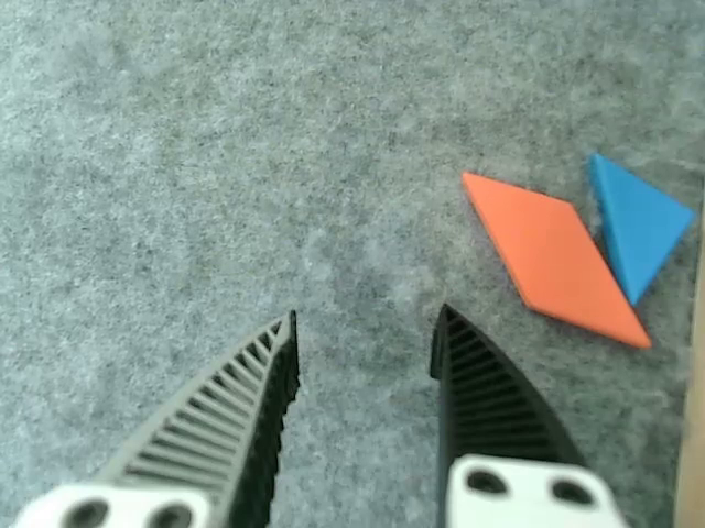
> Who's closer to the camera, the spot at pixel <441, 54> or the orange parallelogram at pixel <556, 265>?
Should be the orange parallelogram at pixel <556, 265>.
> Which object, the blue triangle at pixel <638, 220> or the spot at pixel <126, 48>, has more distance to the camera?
The spot at pixel <126, 48> is further away.
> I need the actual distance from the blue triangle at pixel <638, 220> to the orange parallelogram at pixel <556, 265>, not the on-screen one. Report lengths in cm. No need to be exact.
Roughly 3 cm in a straight line.
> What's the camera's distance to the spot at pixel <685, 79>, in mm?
Depth: 169 mm.
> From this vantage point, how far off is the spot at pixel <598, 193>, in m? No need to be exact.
It's 0.16 m away.
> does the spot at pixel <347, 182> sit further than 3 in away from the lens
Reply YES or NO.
YES
